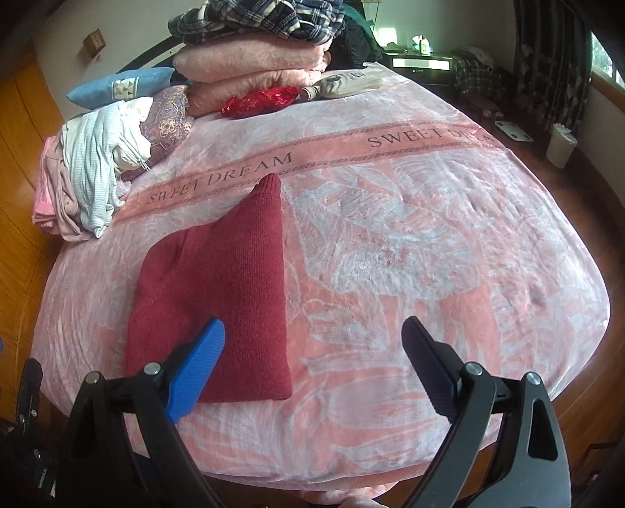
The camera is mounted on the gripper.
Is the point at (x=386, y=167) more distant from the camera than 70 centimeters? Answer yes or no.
No

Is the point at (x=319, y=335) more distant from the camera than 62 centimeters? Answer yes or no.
No

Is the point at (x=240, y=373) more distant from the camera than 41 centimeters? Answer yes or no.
No

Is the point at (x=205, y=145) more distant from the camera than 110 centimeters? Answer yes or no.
No

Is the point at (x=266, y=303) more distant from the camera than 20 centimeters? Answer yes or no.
Yes

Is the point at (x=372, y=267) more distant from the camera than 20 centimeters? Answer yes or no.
Yes

